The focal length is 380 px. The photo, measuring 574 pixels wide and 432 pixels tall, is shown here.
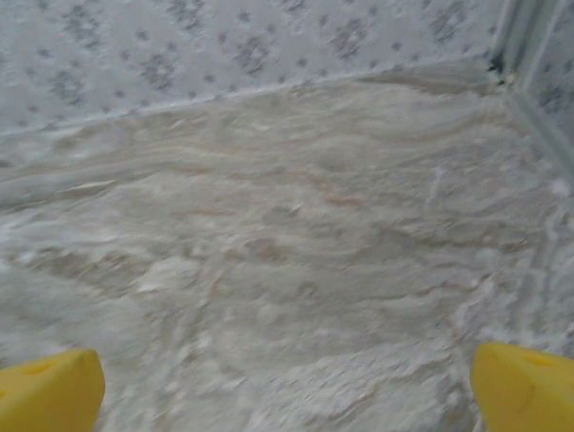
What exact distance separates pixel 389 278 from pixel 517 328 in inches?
3.57

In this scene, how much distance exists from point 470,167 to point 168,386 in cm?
31.3

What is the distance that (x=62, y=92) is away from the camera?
1.507ft

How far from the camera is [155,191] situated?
0.377 meters

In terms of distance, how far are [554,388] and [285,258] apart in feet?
0.816

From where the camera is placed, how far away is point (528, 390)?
2.90 inches

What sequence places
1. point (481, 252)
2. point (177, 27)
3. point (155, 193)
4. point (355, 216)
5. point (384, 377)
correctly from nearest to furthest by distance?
point (384, 377)
point (481, 252)
point (355, 216)
point (155, 193)
point (177, 27)

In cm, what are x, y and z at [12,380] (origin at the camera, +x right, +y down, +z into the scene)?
(-5.5, 3.3, 7.3)

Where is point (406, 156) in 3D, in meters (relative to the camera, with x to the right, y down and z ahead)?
(0.116, -0.058, 0.364)

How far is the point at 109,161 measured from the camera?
0.415 m

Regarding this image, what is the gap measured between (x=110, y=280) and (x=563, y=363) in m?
0.321

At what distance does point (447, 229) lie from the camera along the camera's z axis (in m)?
0.309

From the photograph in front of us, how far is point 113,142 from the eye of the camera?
0.436 metres

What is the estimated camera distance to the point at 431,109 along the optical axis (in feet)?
1.315

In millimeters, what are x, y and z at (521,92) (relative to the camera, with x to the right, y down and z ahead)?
(291, -153, 465)

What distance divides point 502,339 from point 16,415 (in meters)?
0.272

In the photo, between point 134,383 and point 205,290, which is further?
point 205,290

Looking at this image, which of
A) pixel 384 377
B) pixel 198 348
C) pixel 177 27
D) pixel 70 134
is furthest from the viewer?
pixel 70 134

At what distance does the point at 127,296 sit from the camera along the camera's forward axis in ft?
1.008

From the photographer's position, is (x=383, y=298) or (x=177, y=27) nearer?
(x=383, y=298)

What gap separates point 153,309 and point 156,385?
0.060 metres

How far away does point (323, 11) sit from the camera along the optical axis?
0.416 meters

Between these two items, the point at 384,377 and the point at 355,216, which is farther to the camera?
the point at 355,216
